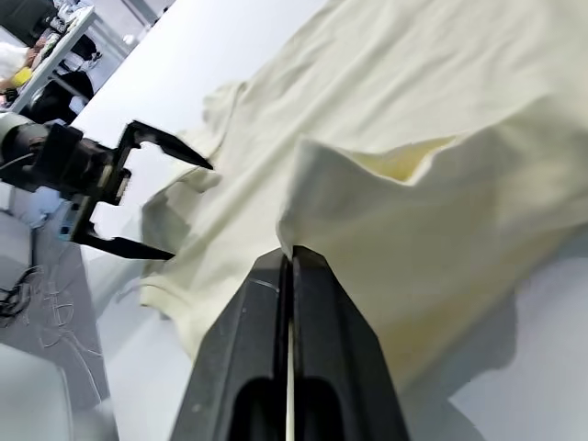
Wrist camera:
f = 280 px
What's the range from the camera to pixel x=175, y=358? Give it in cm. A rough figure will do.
about 20 centimeters
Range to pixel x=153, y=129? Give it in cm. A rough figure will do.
about 25 centimeters
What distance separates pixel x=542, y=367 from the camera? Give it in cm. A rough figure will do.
about 11 centimeters
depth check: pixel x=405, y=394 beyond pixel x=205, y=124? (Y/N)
N
